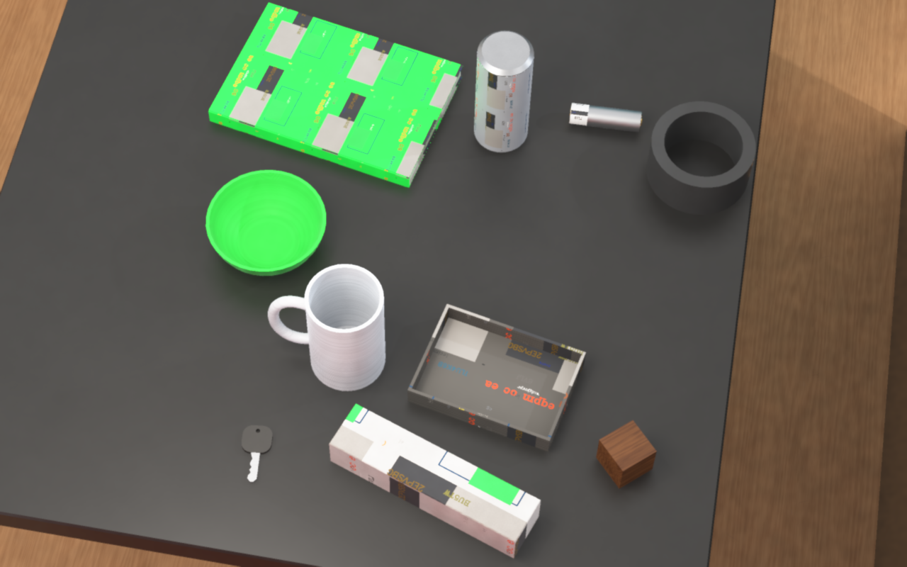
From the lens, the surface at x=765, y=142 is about 2.85 meters away.
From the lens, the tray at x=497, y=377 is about 1.82 meters away.
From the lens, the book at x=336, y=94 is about 1.96 meters away.
